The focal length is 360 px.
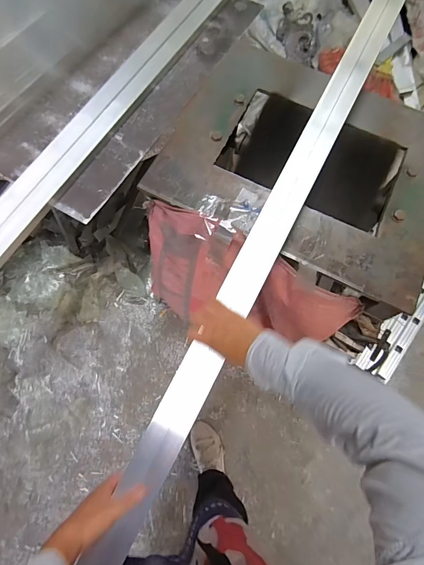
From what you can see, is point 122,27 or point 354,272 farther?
point 122,27

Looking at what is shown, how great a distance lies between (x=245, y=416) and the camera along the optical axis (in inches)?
48.79

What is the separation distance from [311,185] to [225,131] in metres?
0.254

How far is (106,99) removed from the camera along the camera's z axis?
92.4 cm

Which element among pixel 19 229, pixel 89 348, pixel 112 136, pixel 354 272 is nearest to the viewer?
pixel 354 272

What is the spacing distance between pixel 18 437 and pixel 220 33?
1444 millimetres

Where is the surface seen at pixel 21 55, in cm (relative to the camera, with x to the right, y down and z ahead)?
(-47.8, -56.9, 86.5)

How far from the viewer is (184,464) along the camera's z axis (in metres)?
1.175

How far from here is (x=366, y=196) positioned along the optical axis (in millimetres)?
718

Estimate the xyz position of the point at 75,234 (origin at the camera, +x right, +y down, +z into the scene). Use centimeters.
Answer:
(-49.8, -17.4, 126.3)

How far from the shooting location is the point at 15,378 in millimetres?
1211

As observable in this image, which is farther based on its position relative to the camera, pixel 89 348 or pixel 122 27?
pixel 89 348

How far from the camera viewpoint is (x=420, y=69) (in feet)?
5.352

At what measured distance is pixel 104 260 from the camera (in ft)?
4.285

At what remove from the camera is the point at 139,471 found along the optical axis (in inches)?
20.83

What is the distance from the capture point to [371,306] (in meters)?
0.745

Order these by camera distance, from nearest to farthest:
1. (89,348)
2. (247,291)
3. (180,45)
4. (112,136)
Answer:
(247,291), (112,136), (180,45), (89,348)

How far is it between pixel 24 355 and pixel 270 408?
2.926 ft

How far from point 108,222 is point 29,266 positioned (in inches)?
12.88

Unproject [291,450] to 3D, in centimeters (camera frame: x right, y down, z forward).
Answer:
(26.3, 56.7, 121.2)

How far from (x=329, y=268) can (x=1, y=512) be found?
1.207 meters

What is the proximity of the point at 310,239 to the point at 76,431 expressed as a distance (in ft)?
3.275

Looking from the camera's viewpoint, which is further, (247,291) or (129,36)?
(129,36)
